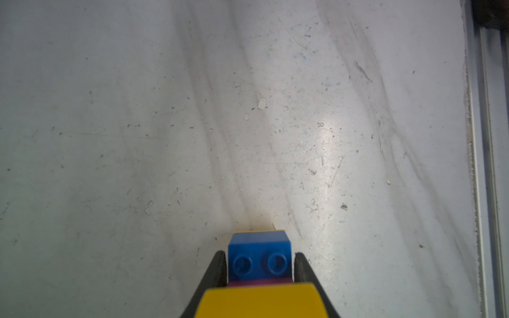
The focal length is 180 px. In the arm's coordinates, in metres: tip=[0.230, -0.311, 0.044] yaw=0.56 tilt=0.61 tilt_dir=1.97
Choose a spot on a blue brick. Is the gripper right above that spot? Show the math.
Blue brick: pixel (258, 251)
Where the gripper would land: (263, 261)
Error right in the picture: about -0.003 m
Error up in the picture: about 0.006 m
Picture right, in the arm's axes = (cos(yaw), sin(yaw)) = (cos(0.56), sin(0.56)) = (0.847, 0.531)
Picture up, in the arm's axes = (-sin(yaw), cos(yaw)) = (-0.531, 0.847)
Move = error right * picture right + error up * picture up = -0.003 * (0.847, 0.531) + 0.006 * (-0.531, 0.847) = (-0.006, 0.003) m
Target = tip + move = (0.230, -0.311) + (-0.006, 0.003) = (0.224, -0.308) m
Length of the move = sqrt((-0.006)^2 + 0.003^2) = 0.007 m
Lined up (within 0.02 m)? 0.007 < 0.02, so yes
